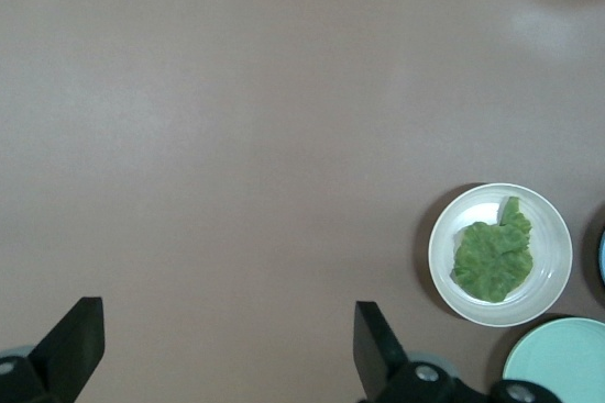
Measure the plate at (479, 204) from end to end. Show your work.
Actual size: about 19.8 cm
Edge pixels: (500, 183), (500, 325)
Size in pixels = 325 - 183 = 142 px
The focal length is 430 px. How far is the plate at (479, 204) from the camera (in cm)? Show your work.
Distance from the camera = focal length * actual size / size in pixels = 430 * 19.8 / 142 = 60.0 cm
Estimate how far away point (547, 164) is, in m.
0.604
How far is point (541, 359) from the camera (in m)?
0.591
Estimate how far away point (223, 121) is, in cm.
60.7
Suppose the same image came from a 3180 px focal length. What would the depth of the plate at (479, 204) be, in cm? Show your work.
Distance from the camera = focal length * actual size / size in pixels = 3180 * 19.8 / 142 = 443.4 cm
